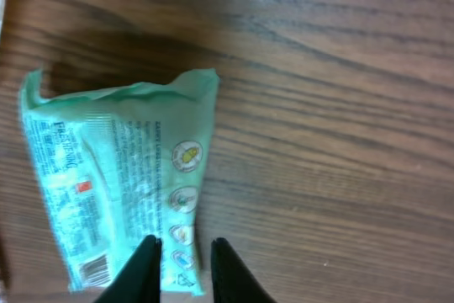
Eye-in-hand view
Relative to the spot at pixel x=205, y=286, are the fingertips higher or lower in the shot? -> higher
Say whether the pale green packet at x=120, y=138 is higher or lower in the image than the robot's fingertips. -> higher
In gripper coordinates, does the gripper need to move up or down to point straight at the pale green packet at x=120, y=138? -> up
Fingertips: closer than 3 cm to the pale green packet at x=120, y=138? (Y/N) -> N
